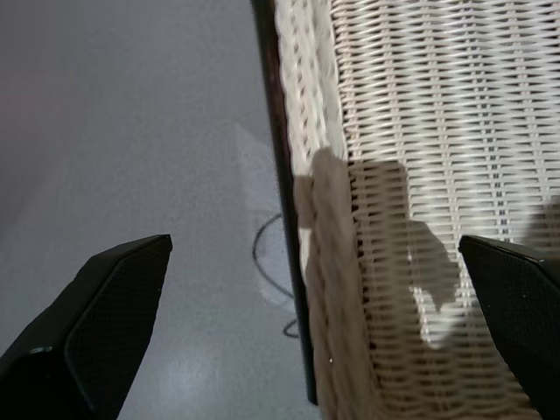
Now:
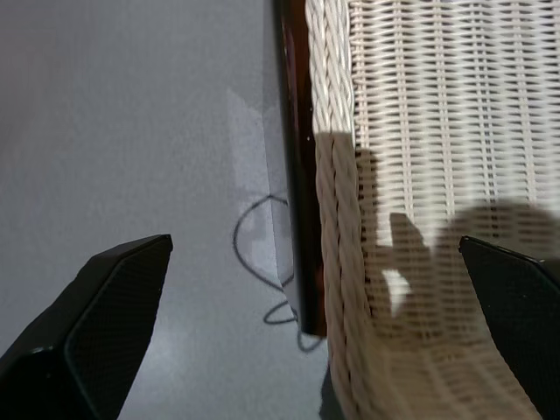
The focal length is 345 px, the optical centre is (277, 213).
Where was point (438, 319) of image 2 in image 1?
[455, 386]
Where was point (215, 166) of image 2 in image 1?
[227, 202]
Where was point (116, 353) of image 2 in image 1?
on the gripper
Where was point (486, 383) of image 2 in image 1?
out of view
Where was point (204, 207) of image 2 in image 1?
[217, 244]
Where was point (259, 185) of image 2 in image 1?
[271, 219]
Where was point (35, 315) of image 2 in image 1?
hidden
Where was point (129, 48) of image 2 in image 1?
[139, 93]
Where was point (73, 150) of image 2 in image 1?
[91, 194]
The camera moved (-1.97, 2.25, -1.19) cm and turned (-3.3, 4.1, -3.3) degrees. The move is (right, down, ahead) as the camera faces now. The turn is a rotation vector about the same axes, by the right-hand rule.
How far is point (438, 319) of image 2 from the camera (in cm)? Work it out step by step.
Same point in image 1: (455, 386)
Lens distortion: small
Corrected for the turn = (455, 386) rotated by (3.3, -4.1, 3.3) degrees = (412, 365)
Shift in y = 365 - 319 = 46 px
Pixels from centre = 365 - 213 = 152 px
Depth = (focal length * move down - pixels from centre * move ahead) / shift = (345 * 2.25 - 152 * (-1.19)) / 46 = (776.25 - (-180.88)) / 46 = 957.13 / 46 = 20.8 cm
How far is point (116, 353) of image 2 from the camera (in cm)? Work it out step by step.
Same point in image 1: it moves with the camera, so can't triangulate
Depth: about 8.0 cm
